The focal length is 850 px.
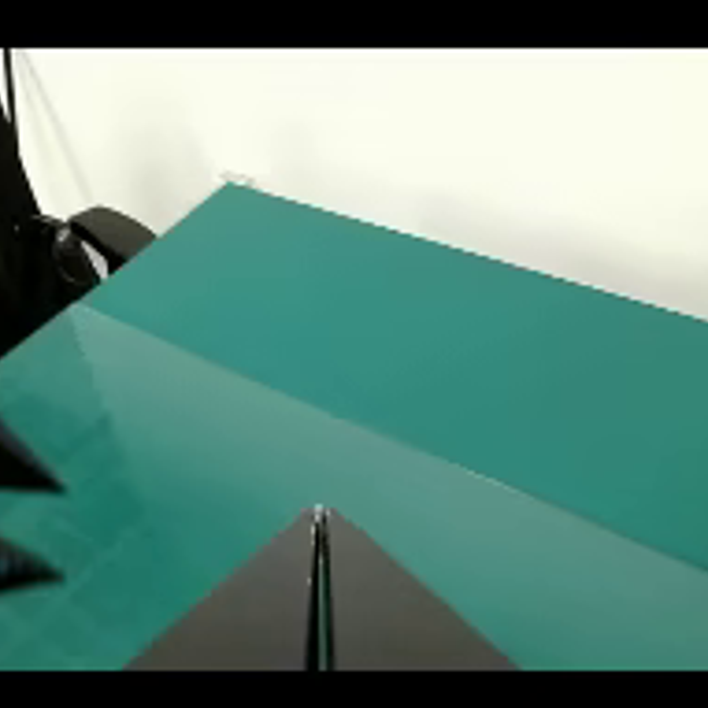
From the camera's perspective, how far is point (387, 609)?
0.387ft

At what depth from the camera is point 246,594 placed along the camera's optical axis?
123 mm

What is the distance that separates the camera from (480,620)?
61.8cm

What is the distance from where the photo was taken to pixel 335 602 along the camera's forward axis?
0.424 ft

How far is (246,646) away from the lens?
0.106m

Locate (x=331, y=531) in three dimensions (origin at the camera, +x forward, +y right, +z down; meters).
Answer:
(0.153, -0.004, 0.032)

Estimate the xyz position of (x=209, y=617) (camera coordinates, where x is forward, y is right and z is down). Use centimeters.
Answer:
(11.5, -2.0, 3.7)

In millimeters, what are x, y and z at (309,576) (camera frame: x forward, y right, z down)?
(136, -7, 36)

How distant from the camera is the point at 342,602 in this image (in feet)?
0.411

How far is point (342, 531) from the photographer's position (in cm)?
15.4

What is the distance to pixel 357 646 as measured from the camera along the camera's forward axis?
112 mm

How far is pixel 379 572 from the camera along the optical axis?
5.20 inches
